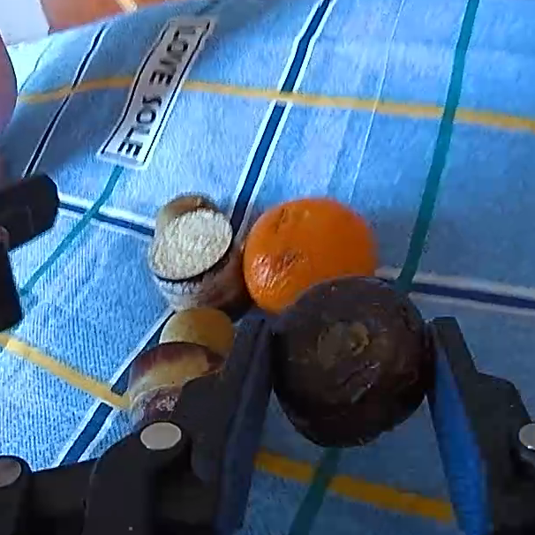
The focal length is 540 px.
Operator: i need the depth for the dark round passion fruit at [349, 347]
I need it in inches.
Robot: That's 4.1 inches.
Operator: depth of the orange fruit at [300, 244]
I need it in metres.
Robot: I'd estimate 0.174 metres.
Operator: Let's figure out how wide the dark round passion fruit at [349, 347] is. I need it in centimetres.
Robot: The dark round passion fruit at [349, 347]: about 3.3 centimetres.
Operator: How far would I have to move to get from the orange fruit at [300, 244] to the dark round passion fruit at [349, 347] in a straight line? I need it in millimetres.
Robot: Roughly 73 millimetres.
